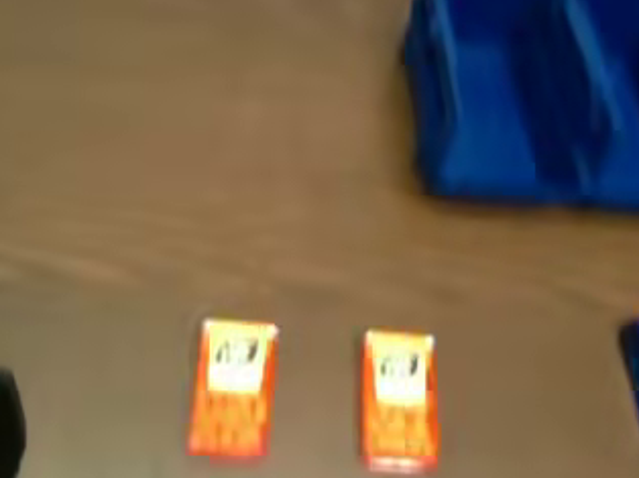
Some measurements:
Is the orange box @ x=401, y=415 too wide to be grasped by fingers that can open only to 0.08 meters?
A. Yes
B. No
Answer: B. No
To bring the orange box @ x=401, y=415 to the blue tray @ x=605, y=129, is the motion to the right or to the left in the image?
A. right
B. left
Answer: A. right
Going by the picture alone, is the blue tray @ x=605, y=129 up or down from the orange box @ x=401, y=415? Choose one.
A. up
B. down
Answer: A. up
